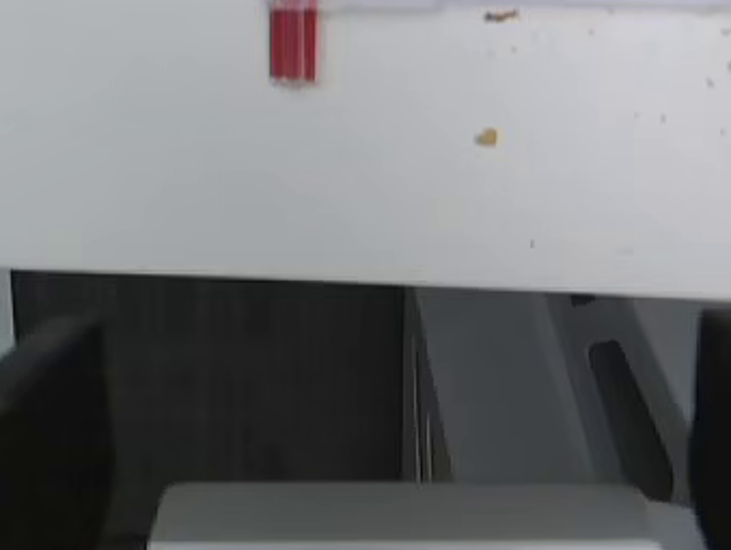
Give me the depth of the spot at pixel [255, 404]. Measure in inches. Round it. 43 inches
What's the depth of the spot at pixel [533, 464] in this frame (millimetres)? 665 millimetres
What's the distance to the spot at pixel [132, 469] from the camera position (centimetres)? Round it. 112 centimetres
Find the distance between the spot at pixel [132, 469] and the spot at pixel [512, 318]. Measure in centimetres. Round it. 51 centimetres
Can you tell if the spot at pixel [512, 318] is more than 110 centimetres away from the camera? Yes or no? no
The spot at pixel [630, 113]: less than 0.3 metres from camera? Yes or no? yes
